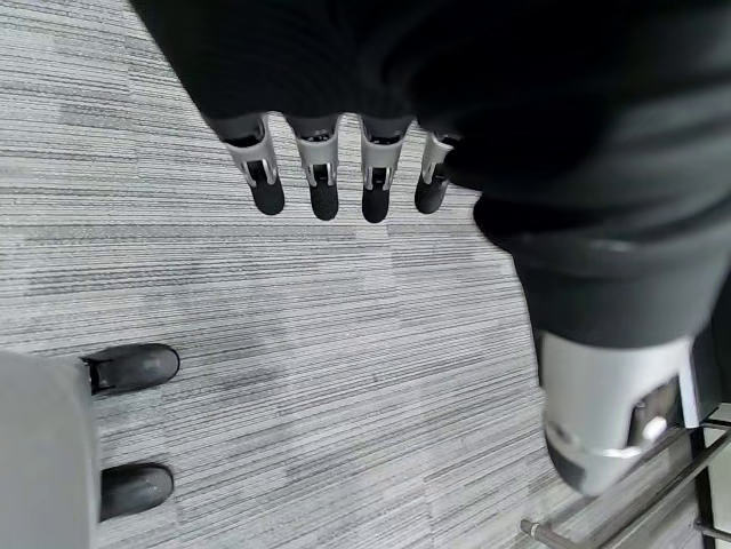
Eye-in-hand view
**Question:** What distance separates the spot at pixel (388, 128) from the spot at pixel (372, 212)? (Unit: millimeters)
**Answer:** approx 76 mm

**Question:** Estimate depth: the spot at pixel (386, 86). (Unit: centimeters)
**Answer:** The camera is 6.5 cm from the spot at pixel (386, 86).

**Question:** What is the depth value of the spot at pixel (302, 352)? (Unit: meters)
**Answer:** It's 0.654 m away.

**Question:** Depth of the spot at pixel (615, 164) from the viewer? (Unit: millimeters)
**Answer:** Its depth is about 54 mm.

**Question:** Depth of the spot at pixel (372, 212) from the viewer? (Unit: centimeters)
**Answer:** About 18.6 cm.

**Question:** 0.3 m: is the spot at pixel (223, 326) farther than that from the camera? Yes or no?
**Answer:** Yes.

